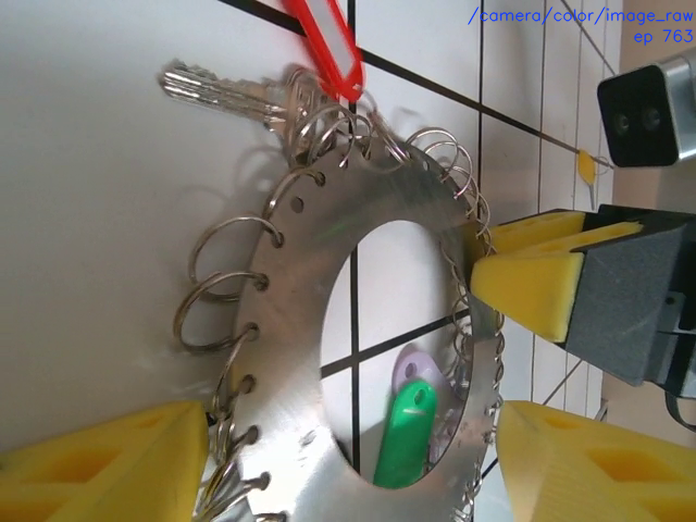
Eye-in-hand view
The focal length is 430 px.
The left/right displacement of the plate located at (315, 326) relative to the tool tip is 1.0 cm left.
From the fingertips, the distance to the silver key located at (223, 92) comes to 8.0 cm.
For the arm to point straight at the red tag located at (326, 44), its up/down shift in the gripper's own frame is 7.4 cm up.
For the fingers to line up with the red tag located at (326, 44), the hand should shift 0.7 cm left.
